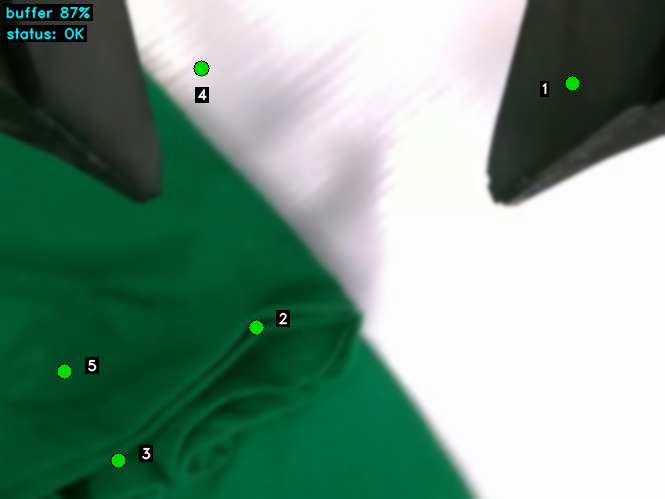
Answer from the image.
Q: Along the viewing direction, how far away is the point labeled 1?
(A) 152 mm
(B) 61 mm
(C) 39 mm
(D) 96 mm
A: D
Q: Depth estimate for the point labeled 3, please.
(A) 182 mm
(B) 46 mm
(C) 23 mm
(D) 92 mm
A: A
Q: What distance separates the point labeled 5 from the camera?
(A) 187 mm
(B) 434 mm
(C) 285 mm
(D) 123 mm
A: A
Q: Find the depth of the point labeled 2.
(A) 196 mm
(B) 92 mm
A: A
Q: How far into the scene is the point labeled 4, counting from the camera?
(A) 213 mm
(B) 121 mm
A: A
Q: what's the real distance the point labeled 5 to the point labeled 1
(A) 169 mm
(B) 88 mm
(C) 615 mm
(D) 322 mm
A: A
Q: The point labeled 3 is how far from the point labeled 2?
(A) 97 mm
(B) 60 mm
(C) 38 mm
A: B
